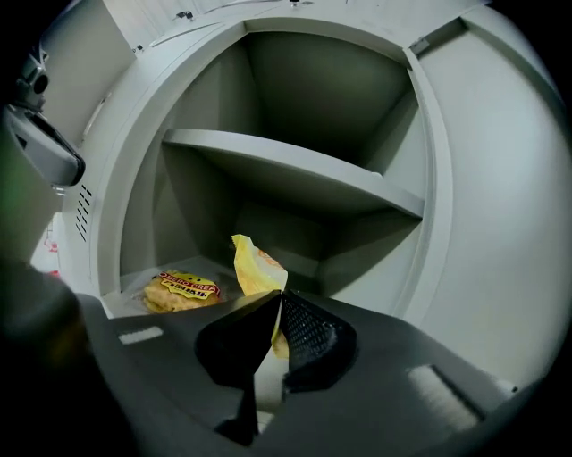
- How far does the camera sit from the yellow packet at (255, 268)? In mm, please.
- 134 millimeters.
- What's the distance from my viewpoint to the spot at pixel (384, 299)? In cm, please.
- 12.0 centimeters.
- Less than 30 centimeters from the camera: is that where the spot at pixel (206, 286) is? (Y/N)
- Y.
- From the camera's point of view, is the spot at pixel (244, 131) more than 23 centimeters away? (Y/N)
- Y.
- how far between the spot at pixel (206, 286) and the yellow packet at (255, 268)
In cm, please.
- 7.5 centimeters.
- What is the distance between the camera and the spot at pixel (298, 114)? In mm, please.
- 310 millimeters.
